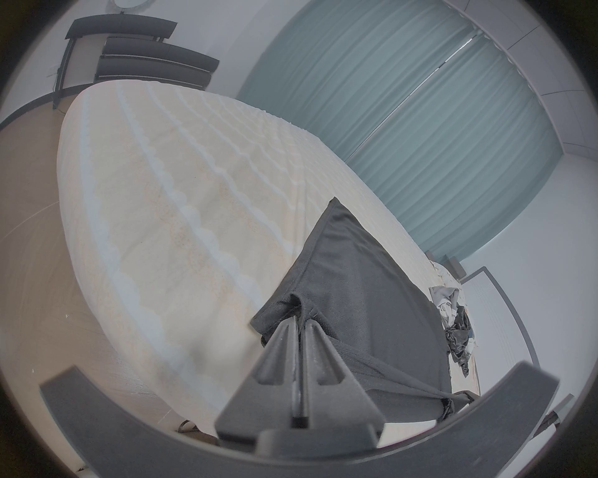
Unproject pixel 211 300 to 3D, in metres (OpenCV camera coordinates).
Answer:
(-0.063, 0.045, 0.106)

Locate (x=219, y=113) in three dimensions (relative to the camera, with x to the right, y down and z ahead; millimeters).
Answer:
(-199, -319, 319)

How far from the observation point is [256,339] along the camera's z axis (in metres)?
0.109

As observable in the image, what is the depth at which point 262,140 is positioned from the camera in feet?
1.177

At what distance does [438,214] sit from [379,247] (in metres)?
1.557

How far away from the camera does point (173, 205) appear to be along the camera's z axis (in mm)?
126

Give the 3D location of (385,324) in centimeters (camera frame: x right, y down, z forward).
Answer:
(13.2, 12.9, 20.7)

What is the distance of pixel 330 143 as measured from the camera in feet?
4.766

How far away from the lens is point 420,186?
128.0 centimetres

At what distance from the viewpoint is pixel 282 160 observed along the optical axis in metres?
0.351

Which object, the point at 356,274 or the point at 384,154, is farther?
the point at 384,154

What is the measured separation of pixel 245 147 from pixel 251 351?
0.326m

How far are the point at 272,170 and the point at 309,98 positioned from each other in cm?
166.5

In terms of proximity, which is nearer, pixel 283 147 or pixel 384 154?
pixel 283 147

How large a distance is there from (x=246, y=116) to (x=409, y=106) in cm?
151.8

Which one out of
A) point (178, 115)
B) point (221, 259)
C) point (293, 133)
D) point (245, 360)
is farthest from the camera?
point (293, 133)

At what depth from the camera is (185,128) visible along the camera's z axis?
0.657 feet

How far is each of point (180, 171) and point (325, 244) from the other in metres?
0.216

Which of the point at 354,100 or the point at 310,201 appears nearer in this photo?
the point at 310,201

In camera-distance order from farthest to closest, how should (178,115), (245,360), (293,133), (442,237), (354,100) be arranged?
(442,237)
(354,100)
(293,133)
(178,115)
(245,360)

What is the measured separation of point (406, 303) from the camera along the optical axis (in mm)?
300

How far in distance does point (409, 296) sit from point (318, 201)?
31.8 centimetres

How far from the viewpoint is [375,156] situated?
134.1 cm
